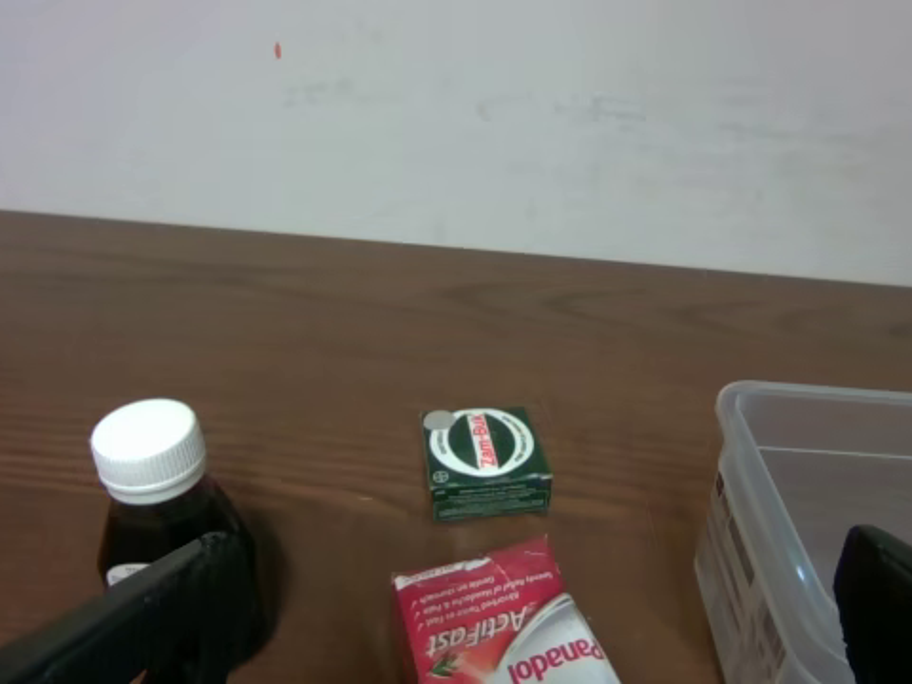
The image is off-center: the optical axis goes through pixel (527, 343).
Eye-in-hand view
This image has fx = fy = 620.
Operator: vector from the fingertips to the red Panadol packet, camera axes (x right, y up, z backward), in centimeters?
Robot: (-1.1, -7.4, -13.9)
